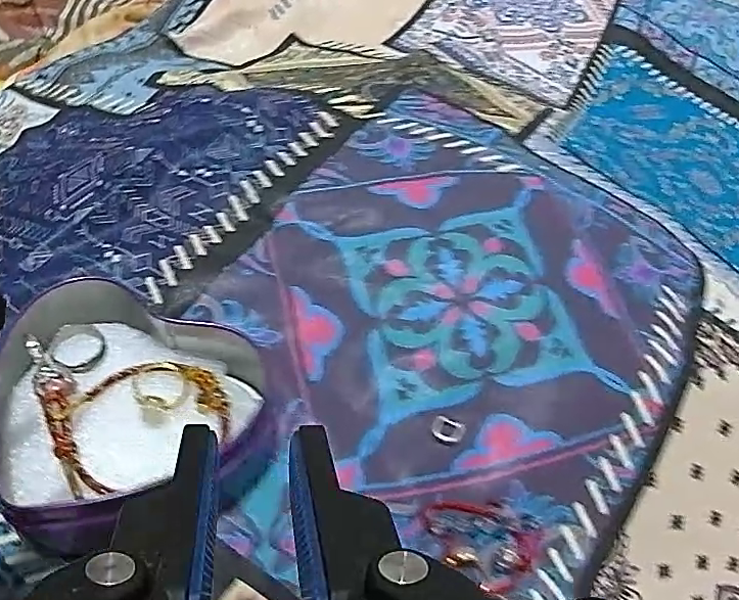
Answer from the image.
measured distance the surface at (417, 561) to the surface at (145, 222): 0.239m.
more distant of the surface at (662, 494) / the surface at (417, 561): The surface at (662, 494).
the surface at (644, 486) range from camera: 0.230m.
farther from camera (the surface at (626, 313) vs the surface at (250, 564)): The surface at (626, 313).
